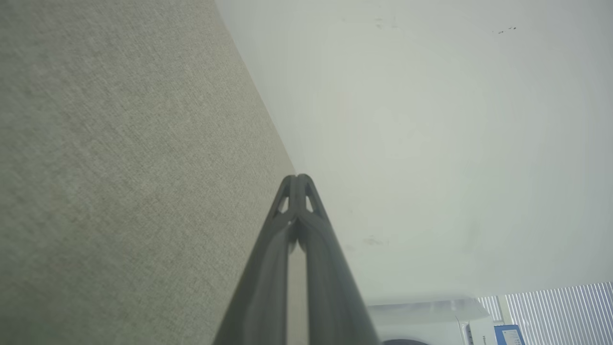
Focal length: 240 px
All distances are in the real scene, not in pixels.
<question>Checking: how far is pixel <143, 170> from pixel <198, 37>?</question>
<answer>about 175 millimetres</answer>
<question>Which is closer to the camera if you compare pixel <471, 94> and pixel <143, 170>?</question>
<answer>pixel <143, 170></answer>
<question>Check if pixel <204, 69> is closer to camera than pixel <162, 49>. Reply YES or NO.</question>
<answer>NO</answer>
<question>Depth check: which is nearer the camera, pixel <198, 37> or pixel <390, 308>?</question>
<answer>pixel <198, 37></answer>
<question>If you measured straight from pixel <204, 69> to pixel <390, 308> with a ruler, what would you get?</question>
<answer>about 1320 millimetres</answer>
<question>Estimate how far from the lens pixel <158, 306> is.</question>
<answer>about 153 millimetres</answer>
